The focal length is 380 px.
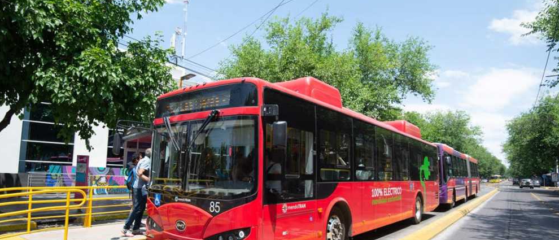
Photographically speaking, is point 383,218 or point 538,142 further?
point 538,142

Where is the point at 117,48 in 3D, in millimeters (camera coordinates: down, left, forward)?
(-2068, 4679, 10792)

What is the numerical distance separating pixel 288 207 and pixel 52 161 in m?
20.8

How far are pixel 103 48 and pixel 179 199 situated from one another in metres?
6.47

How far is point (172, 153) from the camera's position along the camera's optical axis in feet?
19.0

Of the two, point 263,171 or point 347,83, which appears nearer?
point 263,171

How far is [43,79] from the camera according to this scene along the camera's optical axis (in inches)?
340

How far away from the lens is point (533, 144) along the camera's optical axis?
47.6m

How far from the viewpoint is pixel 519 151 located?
59.7 meters

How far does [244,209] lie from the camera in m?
5.00

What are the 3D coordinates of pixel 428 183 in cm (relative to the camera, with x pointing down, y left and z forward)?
(233, -544, 1375)

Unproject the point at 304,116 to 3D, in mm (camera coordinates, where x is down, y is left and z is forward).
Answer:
(-57, -424, 6326)

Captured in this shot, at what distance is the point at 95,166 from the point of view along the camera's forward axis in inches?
905

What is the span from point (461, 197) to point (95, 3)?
64.9 ft

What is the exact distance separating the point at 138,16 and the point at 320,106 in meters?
7.66

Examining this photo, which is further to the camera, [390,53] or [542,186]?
[542,186]

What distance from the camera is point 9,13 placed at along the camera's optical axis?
26.8 ft

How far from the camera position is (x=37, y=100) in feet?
30.6

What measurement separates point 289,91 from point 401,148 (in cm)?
617

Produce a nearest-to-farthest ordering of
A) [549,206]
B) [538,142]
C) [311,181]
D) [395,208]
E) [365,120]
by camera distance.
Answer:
[311,181] → [365,120] → [395,208] → [549,206] → [538,142]

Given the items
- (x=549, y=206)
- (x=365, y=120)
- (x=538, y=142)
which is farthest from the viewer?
(x=538, y=142)

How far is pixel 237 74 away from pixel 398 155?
1368 centimetres

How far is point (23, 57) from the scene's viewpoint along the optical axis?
921 cm
